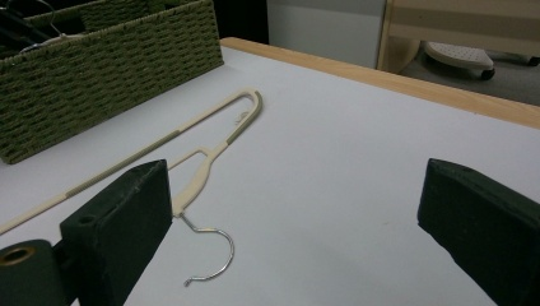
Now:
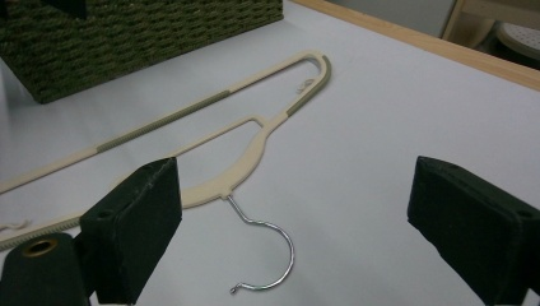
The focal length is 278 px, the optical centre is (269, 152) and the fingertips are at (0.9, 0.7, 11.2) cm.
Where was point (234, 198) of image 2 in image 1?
[185, 215]
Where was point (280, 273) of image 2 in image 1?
[223, 263]
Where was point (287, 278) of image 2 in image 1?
[229, 267]
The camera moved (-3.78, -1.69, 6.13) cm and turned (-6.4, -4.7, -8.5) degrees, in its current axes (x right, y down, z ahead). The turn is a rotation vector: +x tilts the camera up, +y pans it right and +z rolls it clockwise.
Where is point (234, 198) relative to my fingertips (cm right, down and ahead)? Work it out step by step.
Same point in image 1: (185, 215)
Lens distortion: small
With the camera's turn undone = (185, 215) rotated by (6.4, 4.7, 8.5) degrees = (205, 171)
Shift in x = 205 - 234 = -29 px
Pixels from centre = 205 - 269 = -64 px
Depth = (focal length * move right - pixels from centre * move ahead) / shift = (278 * (-3.78) - (-64) * 6.13) / (-29) = (-1050.84 - (-392.32)) / (-29) = -658.52 / (-29) = 22.7 cm
Right of the camera = (x - centre x) * depth / focal length = (234 - 269) * 22.7 / 278 = -2.9 cm
Down from the camera = (y - centre y) * depth / focal length = (198 - 152) * 22.7 / 278 = 3.8 cm
From the fingertips = (right, down, depth) - fingertips = (-2.9, 3.8, 22.7) - (0.9, 0.7, 11.2) = (-3.8, 3.1, 11.5) cm
Would closing now pinch that exact spot? no
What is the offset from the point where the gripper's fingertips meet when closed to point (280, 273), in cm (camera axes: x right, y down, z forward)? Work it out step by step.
Same point in image 1: (223, 263)
Lens distortion: small
With the camera's turn undone = (223, 263) rotated by (6.4, 4.7, 8.5) degrees = (234, 222)
Shift in y = 222 - 273 = -51 px
Pixels from centre = 222 - 152 = 70 px
Depth = (focal length * move down - pixels from centre * move ahead) / shift = (278 * (-1.69) - 70 * 6.13) / (-51) = (-469.82 - 429.1) / (-51) = -898.92 / (-51) = 17.6 cm
Right of the camera = (x - centre x) * depth / focal length = (280 - 269) * 17.6 / 278 = 0.7 cm
Down from the camera = (y - centre y) * depth / focal length = (273 - 152) * 17.6 / 278 = 7.7 cm
From the fingertips = (right, down, depth) - fingertips = (0.7, 7.7, 17.6) - (0.9, 0.7, 11.2) = (-0.2, 7.0, 6.4) cm
Would closing now pinch that exact spot? no
